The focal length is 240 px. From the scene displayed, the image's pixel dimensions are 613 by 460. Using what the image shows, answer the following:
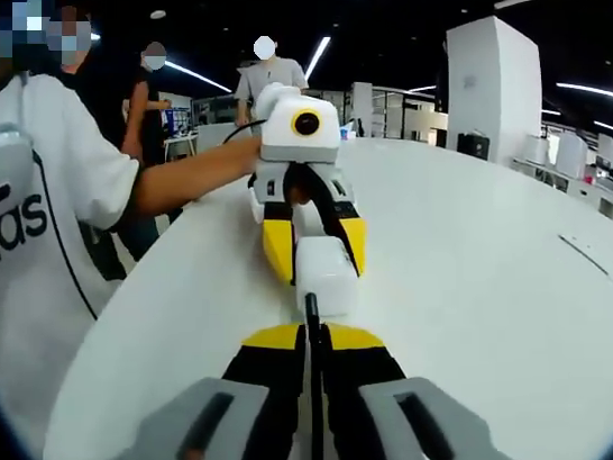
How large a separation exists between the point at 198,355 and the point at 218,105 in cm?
656.7

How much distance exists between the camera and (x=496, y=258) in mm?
196

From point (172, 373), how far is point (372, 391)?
0.11 m

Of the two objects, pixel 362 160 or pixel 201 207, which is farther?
pixel 362 160

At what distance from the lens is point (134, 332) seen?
12.1cm

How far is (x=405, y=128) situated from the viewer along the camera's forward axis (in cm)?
553.1

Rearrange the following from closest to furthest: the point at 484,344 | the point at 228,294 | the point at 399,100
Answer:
the point at 484,344
the point at 228,294
the point at 399,100

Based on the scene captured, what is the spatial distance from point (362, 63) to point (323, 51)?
1.16 metres

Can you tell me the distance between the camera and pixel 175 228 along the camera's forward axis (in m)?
0.27

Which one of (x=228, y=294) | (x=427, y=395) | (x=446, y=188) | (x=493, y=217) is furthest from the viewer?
(x=446, y=188)

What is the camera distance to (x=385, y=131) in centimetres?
592.5

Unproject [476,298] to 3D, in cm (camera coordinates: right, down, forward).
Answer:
(13.7, 5.7, 15.0)

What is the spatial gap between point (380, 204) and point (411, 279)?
186 millimetres

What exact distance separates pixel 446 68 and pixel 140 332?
4.14m

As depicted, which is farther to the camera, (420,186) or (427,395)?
(420,186)

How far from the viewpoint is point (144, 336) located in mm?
120

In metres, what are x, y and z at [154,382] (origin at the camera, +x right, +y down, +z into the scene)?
(-0.086, 0.086, 0.091)

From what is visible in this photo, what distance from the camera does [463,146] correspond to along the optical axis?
2233 millimetres

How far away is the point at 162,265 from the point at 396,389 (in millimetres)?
216

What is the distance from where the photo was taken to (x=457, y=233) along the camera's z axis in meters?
0.25

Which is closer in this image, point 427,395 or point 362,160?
point 427,395

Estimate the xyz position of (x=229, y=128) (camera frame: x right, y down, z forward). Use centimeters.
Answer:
(-56.6, -73.2, 155.1)

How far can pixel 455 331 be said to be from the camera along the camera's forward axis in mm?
126
